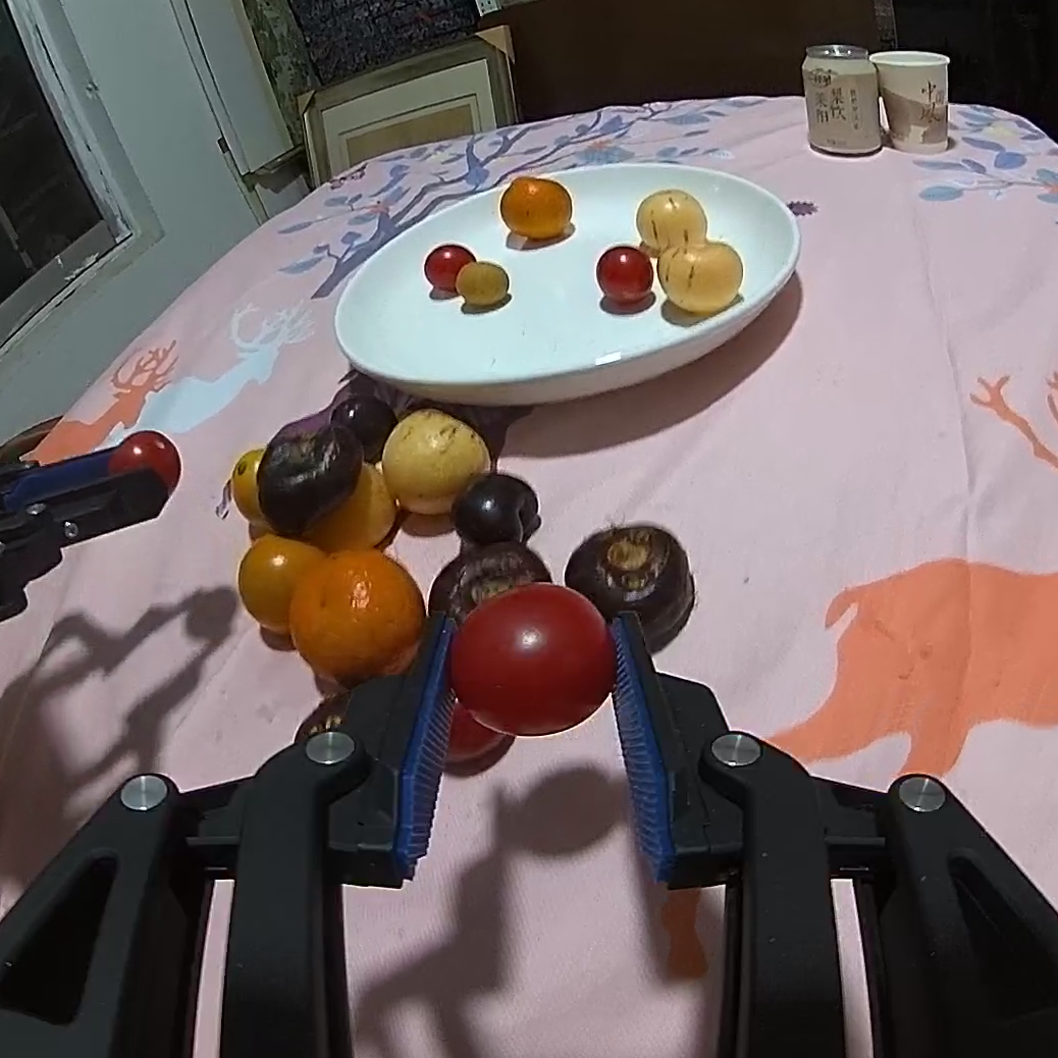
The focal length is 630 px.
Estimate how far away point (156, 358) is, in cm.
46.0
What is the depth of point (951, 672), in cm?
14.7
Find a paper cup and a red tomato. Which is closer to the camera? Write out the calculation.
Paper cup: pixel (913, 78), depth ~ 36.2 cm
Red tomato: pixel (533, 653), depth ~ 10.6 cm
Compare the depths: 10.6 < 36.2
Closer to the camera: red tomato
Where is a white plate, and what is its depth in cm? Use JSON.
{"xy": [550, 340], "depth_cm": 31.0}
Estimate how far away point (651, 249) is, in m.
0.355
